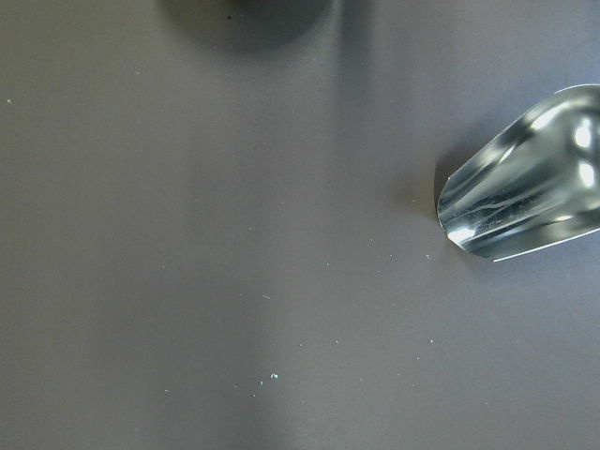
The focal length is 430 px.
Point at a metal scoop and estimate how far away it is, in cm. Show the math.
Location: (526, 196)
Edge pixels: (511, 124), (547, 245)
Span in the image = sqrt((547 - 511)^2 + (245 - 124)^2) = 126 px
True span ≈ 9.0 cm
Distance from the camera = focal length * true span / span in the image = 430 * 9.0 / 126 = 30.7 cm
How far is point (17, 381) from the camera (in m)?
0.31
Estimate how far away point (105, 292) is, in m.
0.32
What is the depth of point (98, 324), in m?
0.32
